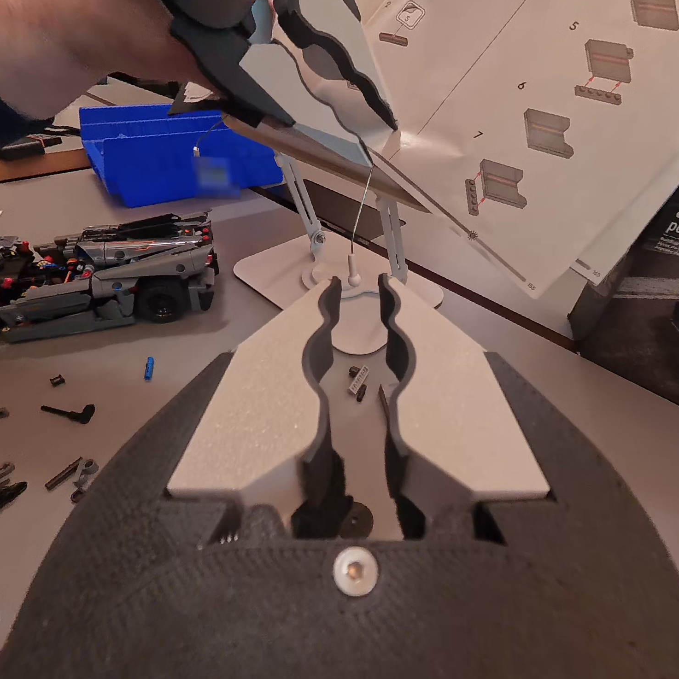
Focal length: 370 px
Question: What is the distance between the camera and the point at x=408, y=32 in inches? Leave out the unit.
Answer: 9.9

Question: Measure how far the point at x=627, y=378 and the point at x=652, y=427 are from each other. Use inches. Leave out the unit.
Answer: 2.1

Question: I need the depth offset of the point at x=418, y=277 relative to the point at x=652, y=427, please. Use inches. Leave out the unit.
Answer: 6.1

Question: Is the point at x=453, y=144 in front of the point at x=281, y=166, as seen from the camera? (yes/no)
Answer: Yes.

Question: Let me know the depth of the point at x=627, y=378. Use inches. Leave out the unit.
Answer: 13.6

